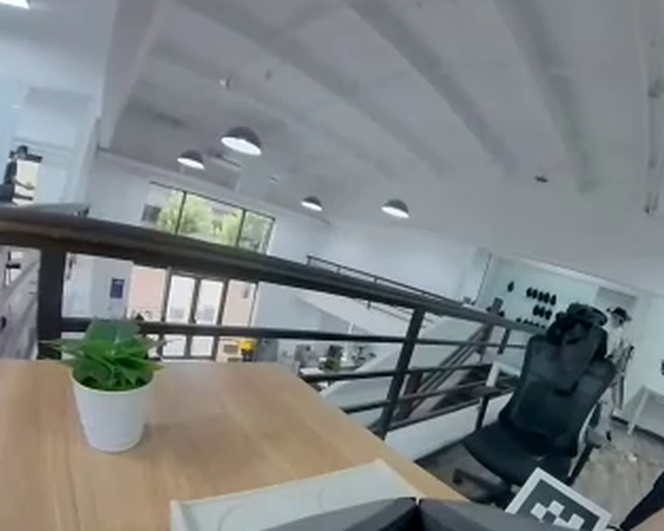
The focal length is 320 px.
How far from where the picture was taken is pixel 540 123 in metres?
3.500

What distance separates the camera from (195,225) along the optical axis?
23.126 ft

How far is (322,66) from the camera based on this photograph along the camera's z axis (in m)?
4.081

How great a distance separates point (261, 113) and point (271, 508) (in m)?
5.958

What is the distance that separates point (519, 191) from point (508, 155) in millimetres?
925

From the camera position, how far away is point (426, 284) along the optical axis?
6005 mm

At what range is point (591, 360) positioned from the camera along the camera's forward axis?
1.267 meters

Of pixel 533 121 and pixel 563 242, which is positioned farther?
pixel 563 242

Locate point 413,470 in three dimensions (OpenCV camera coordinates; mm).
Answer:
(127, 351, 461)

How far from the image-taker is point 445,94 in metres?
3.834

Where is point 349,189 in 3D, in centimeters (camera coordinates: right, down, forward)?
(35.5, -165.0, 709.9)

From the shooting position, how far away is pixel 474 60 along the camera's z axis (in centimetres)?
311.8

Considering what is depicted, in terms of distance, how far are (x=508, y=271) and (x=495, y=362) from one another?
400.1cm

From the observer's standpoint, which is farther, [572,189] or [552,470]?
[572,189]

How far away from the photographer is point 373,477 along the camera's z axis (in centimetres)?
32.2

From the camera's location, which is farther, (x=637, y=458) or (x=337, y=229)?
(x=337, y=229)

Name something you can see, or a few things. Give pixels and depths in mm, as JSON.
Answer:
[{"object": "railing", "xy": [271, 265], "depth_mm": 1043}, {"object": "box", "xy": [297, 506], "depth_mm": 261}]

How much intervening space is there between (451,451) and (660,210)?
4756 mm
